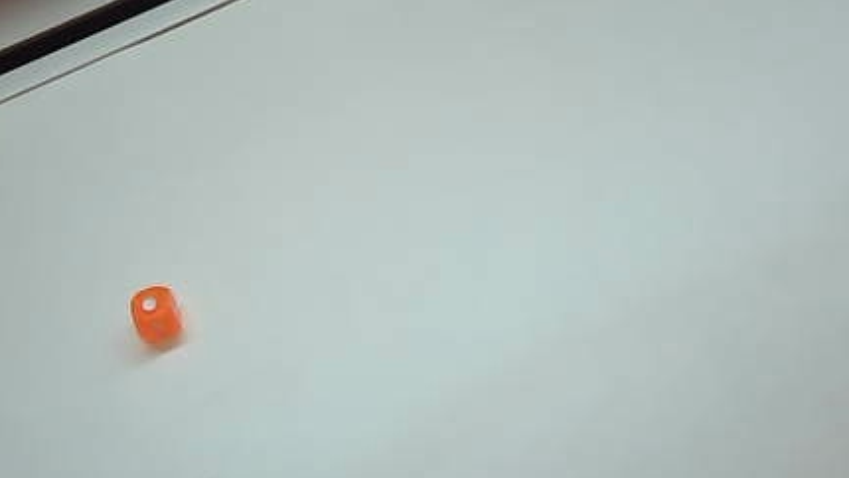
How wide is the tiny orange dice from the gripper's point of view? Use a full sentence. The tiny orange dice has a width of 0.013 metres.
